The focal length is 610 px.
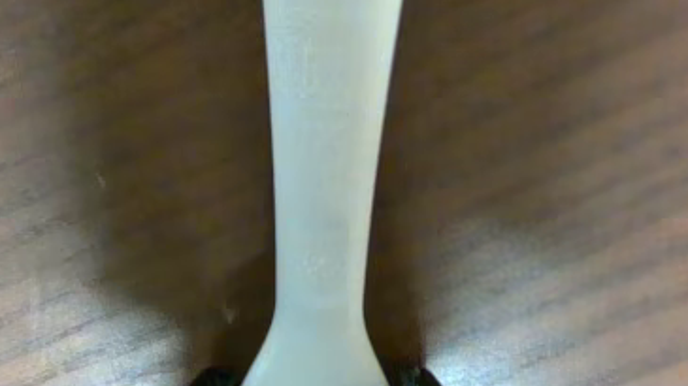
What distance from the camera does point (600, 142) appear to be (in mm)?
84

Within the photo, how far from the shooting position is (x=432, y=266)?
8.9cm

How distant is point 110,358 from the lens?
0.093 meters

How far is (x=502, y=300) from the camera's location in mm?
91

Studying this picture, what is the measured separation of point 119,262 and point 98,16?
0.035 metres

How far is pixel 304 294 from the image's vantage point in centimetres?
8.7

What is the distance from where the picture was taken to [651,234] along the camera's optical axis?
89mm

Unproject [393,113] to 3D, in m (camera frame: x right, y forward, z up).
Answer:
(0.006, 0.082, 0.010)

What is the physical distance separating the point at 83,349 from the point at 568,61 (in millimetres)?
81

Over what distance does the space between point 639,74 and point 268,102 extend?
0.159 ft

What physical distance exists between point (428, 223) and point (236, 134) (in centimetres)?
3.0

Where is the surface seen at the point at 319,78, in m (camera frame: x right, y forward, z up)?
(-0.003, 0.077, 0.015)

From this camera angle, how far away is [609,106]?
3.25 inches

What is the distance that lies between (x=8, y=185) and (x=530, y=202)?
7.3 cm

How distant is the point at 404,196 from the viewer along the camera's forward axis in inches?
3.37

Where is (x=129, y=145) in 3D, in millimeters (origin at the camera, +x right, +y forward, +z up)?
(-29, 82, 6)

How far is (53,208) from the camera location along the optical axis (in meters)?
0.085

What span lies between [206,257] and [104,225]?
0.050 ft
